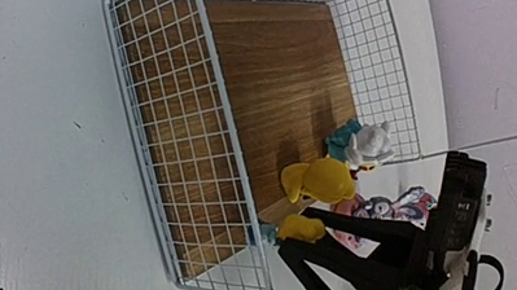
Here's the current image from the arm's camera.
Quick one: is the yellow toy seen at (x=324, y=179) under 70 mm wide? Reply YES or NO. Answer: YES.
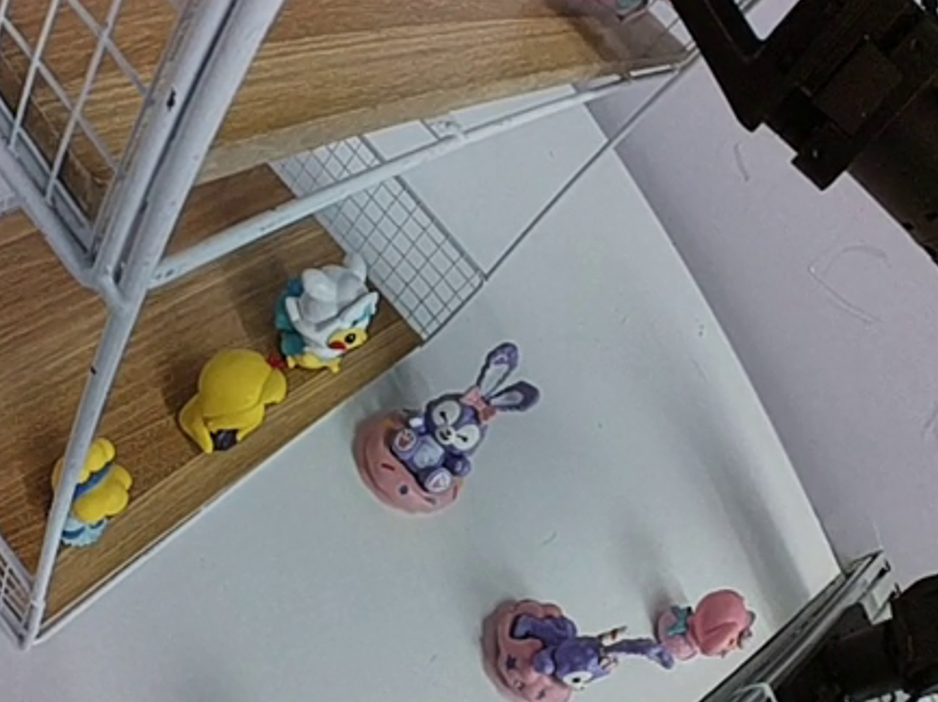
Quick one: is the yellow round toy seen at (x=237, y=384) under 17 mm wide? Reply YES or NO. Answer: NO.
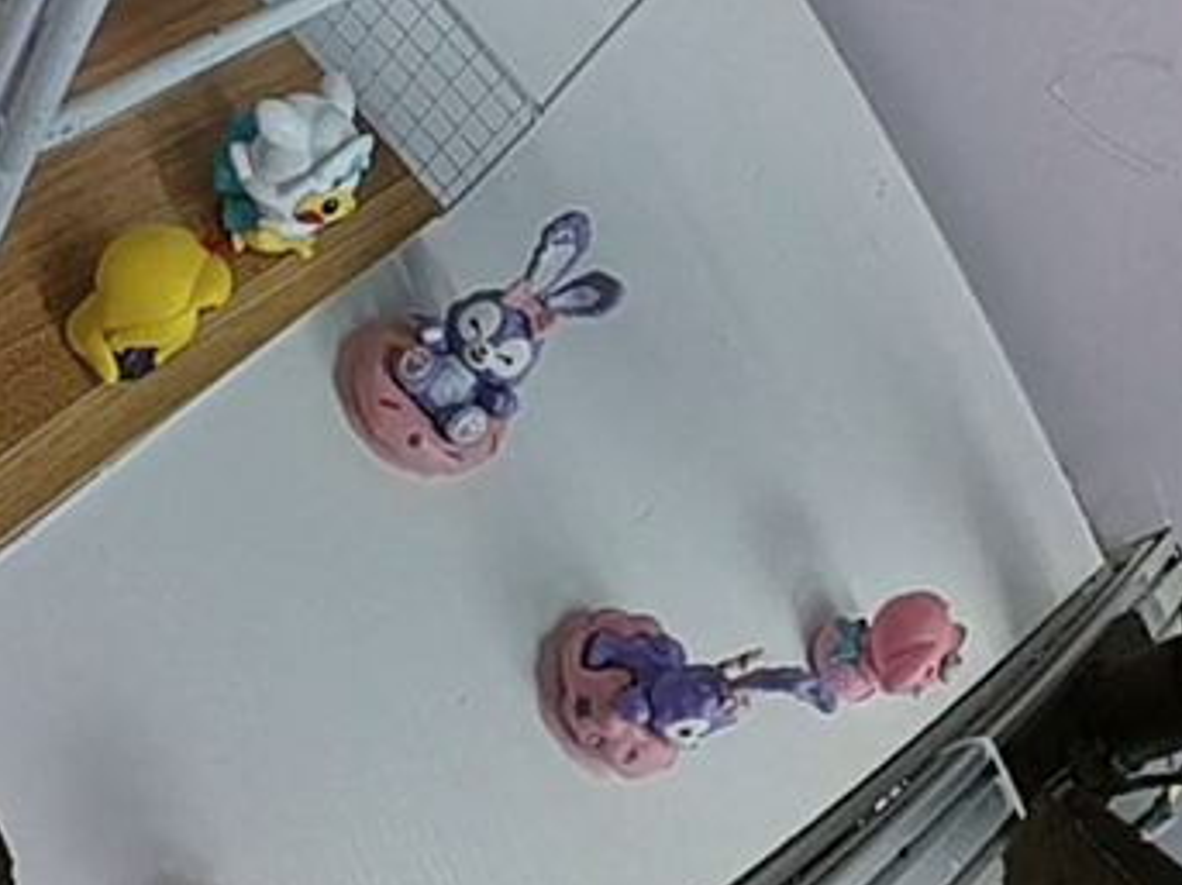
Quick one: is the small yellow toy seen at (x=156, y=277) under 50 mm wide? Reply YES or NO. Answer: YES.
